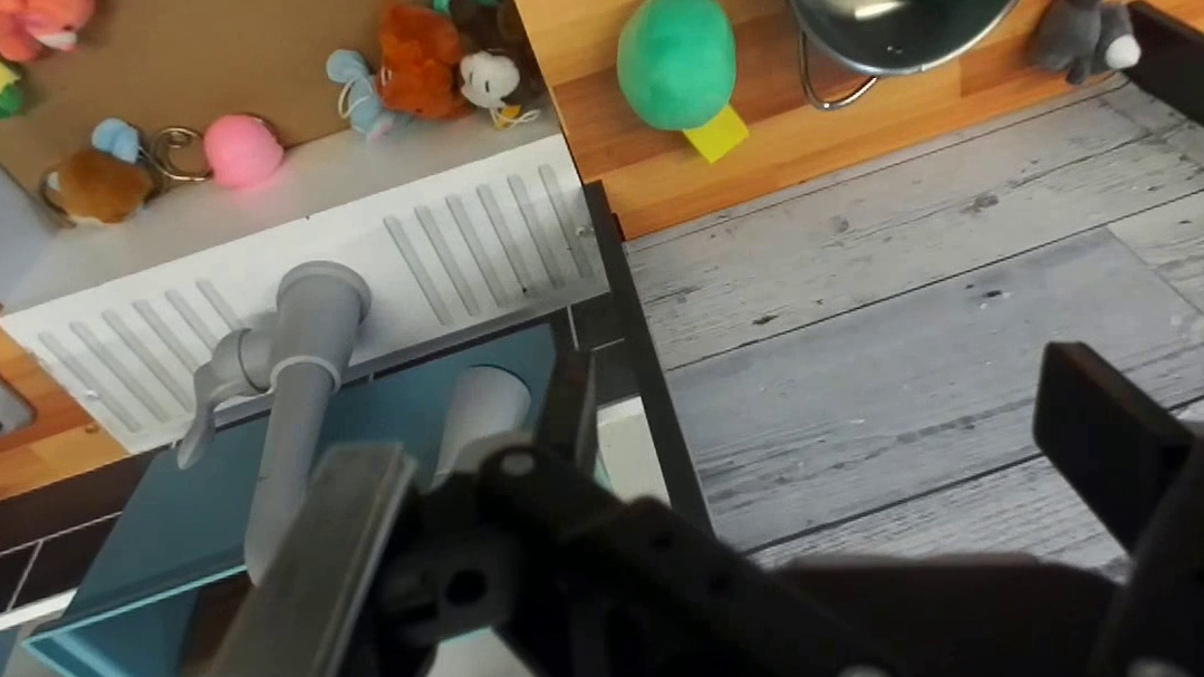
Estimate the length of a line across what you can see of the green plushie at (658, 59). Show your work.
True size ≈ 5.7 cm
Endpoints: (617, 59), (734, 59)
Size in pixels = 734 - 617 = 117 px
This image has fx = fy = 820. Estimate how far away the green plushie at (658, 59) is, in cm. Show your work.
Distance = focal length × true size / size in pixels = 820 × 5.7 / 117 = 39.9 cm
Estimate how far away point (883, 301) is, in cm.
41.0
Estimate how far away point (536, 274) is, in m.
0.504
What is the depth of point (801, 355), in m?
0.397
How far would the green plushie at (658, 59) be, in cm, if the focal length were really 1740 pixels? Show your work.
Distance = focal length × true size / size in pixels = 1740 × 5.7 / 117 = 84.8 cm
